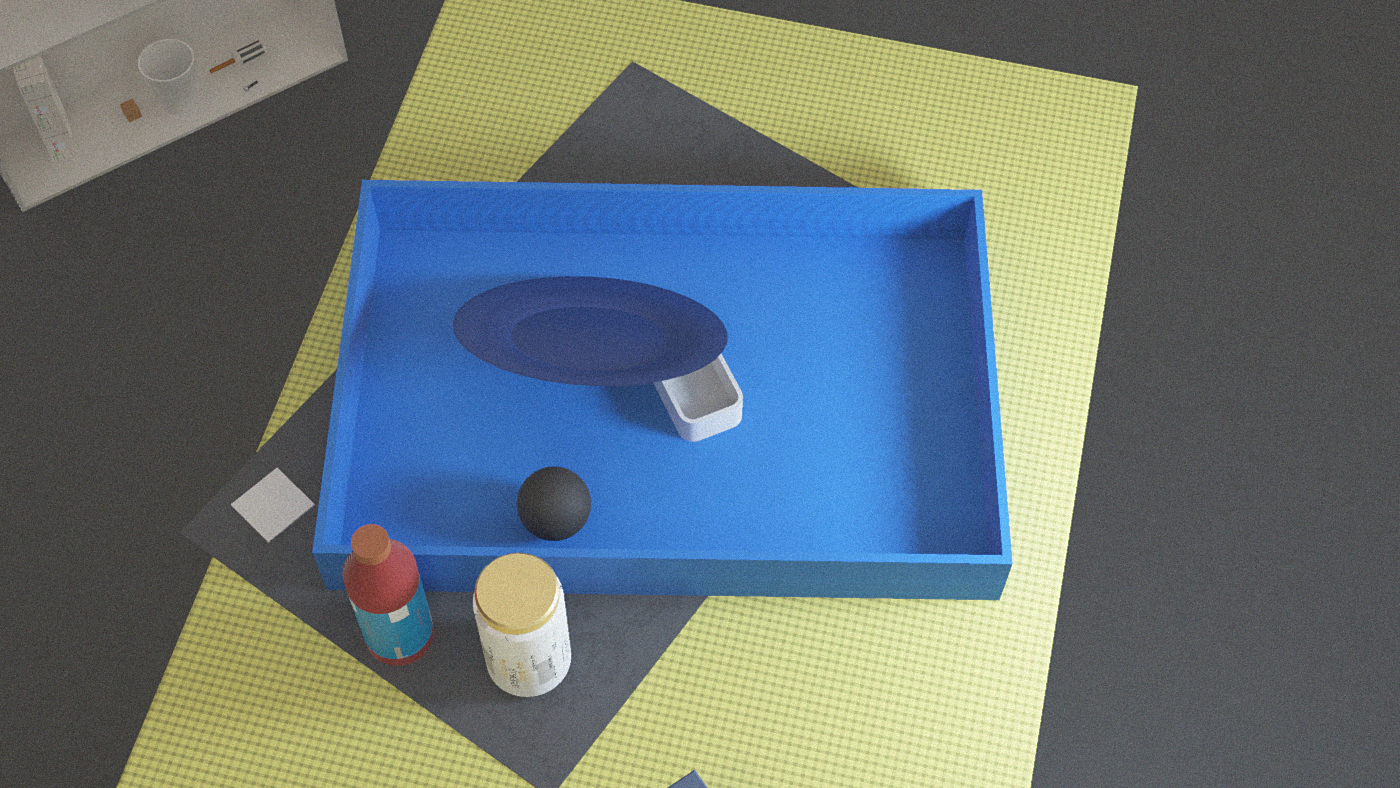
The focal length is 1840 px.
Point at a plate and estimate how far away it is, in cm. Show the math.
Location: (590, 331)
Opposite edges: (453, 330), (726, 330)
Size in the image = 726 - 453 = 273 px
Actual size ≈ 25.2 cm
Distance from the camera = focal length * actual size / size in the image = 1840 * 25.2 / 273 = 169.8 cm
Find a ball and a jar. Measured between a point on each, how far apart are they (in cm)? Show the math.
Ball: pixel (553, 503), depth ≈ 161.6 cm
Jar: pixel (522, 624), depth ≈ 147.1 cm
Gap in the image plane ≈ 8.9 cm
Depth gap = 161.6 - 147.1 = 14.5 cm
Total distance = sqrt(gap in the image plane^2 + depth gap^2) = sqrt(8.9^2 + 14.5^2) = 17.0 cm
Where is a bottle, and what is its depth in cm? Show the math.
Location: (387, 597)
Opposite edges: (352, 604), (421, 584)
Size in the image = sqrt((421 - 352)^2 + (604 - 584)^2) = 72 px
Actual size ≈ 5.8 cm
Distance from the camera = focal length * actual size / size in the image = 1840 * 5.8 / 72 = 148.2 cm
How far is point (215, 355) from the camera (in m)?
2.70
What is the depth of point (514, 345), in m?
1.68
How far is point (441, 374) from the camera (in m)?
1.76
